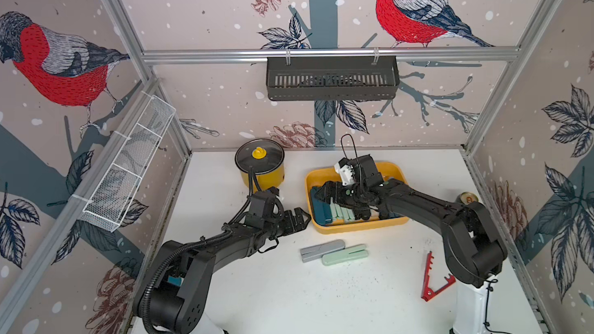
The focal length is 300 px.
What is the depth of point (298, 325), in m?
0.81
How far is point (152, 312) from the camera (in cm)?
45.4
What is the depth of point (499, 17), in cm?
87.9
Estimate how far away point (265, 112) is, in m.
1.15
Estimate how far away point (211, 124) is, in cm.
118.6
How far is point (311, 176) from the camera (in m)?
1.06
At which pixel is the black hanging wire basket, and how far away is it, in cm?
(308, 78), 108.2 cm
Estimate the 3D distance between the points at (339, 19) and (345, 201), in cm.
54.7
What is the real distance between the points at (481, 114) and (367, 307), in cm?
84.5
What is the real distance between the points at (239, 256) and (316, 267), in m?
0.34
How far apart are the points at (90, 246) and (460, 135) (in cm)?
131.3
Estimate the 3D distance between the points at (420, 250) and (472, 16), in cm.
72.6
